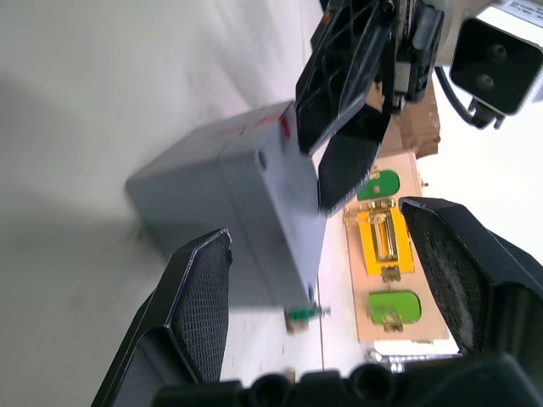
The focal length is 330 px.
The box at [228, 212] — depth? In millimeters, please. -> roughly 116 mm
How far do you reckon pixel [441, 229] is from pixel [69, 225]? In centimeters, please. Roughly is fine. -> roughly 10 cm
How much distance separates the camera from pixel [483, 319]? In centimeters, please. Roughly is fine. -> roughly 6 cm
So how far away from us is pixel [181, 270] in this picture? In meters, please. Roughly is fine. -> roughly 0.08 m
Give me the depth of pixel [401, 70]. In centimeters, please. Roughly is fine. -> roughly 16 cm
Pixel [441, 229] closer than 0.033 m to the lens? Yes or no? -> no
